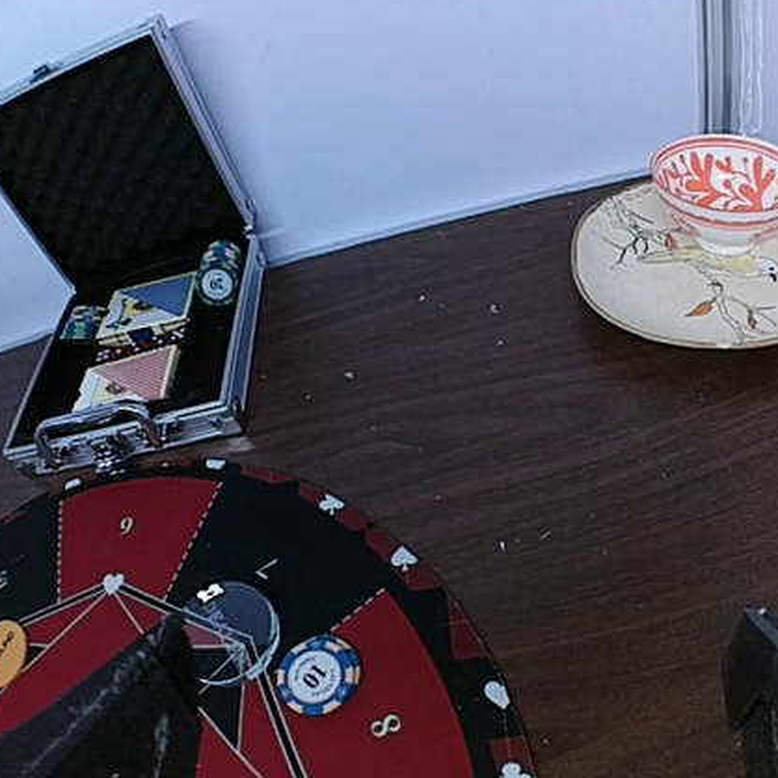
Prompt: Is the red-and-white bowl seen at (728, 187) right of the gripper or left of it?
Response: right

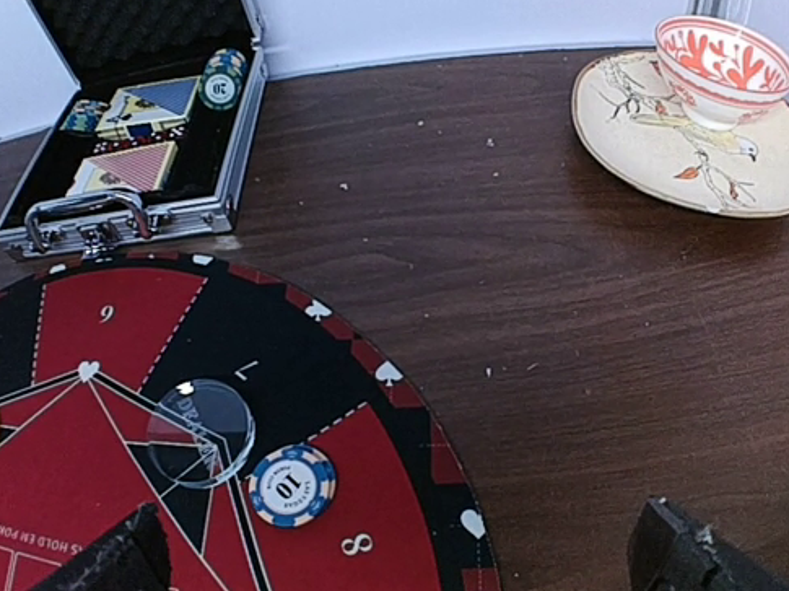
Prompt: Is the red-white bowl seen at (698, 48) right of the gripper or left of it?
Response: right

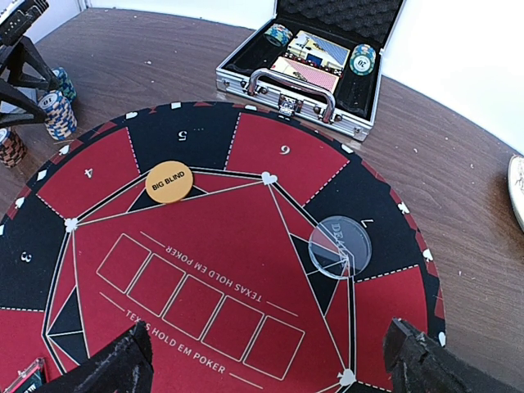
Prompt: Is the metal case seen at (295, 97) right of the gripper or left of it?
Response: right

